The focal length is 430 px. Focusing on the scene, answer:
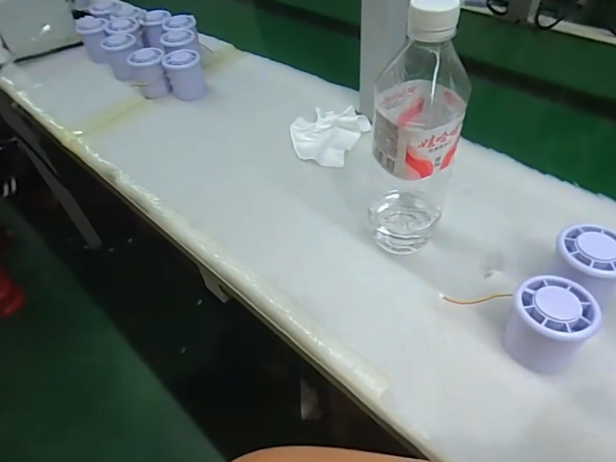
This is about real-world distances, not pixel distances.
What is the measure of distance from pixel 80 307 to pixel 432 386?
155.4cm

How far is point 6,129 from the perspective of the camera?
1.089 metres

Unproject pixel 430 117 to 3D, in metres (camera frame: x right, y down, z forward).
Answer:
(0.105, -0.097, 0.364)

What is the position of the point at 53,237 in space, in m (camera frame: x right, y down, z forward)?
(-0.870, 0.022, 1.458)

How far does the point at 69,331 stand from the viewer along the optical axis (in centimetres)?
153.4

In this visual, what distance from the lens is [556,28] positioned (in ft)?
2.451

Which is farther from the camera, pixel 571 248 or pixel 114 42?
pixel 114 42

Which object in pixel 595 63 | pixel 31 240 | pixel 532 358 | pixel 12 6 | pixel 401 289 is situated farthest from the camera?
pixel 31 240

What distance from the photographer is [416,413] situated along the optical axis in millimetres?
321

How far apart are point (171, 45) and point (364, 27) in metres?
0.350

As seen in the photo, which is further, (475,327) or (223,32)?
(223,32)

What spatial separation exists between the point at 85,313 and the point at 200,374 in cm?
74.9

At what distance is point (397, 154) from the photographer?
0.329m

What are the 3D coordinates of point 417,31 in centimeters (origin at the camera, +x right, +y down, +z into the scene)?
(7.1, -13.1, 27.9)

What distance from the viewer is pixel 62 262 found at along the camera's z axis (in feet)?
4.930

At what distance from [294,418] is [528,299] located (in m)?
0.861

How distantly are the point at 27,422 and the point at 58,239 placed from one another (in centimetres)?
58.5

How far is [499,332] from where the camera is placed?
357 millimetres

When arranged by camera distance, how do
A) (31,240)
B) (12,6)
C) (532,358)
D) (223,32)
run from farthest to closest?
(31,240), (223,32), (12,6), (532,358)

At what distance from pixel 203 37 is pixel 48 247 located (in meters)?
1.045

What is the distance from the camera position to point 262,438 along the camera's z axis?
103.2 centimetres

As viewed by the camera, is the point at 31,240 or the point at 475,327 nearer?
the point at 475,327

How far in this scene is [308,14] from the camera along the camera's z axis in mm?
919
